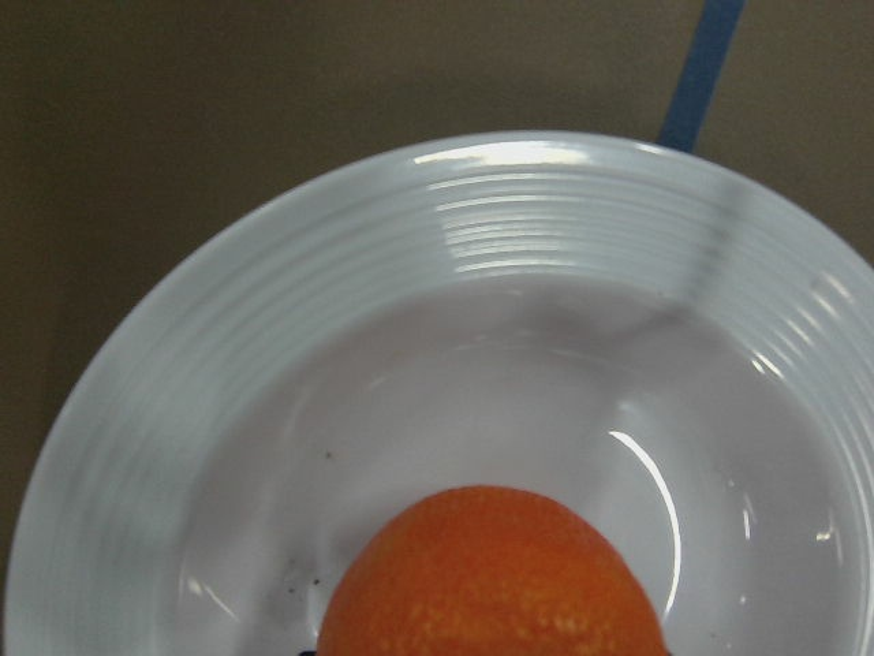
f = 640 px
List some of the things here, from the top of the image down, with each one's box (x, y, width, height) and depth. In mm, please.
1. white plate: [5, 133, 869, 523]; 145 mm
2. orange fruit: [317, 485, 351, 171]; 116 mm

